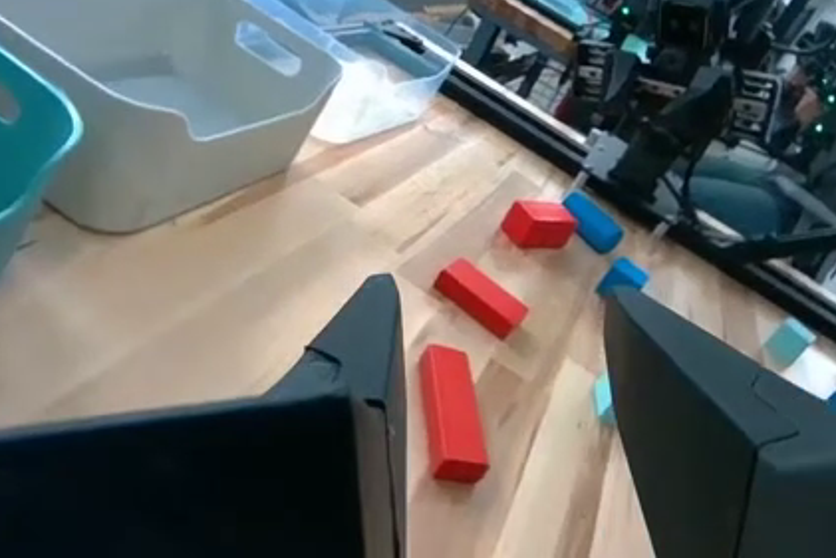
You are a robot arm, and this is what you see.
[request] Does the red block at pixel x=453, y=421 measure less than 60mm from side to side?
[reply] Yes.
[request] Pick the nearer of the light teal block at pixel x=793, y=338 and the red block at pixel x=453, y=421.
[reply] The red block.
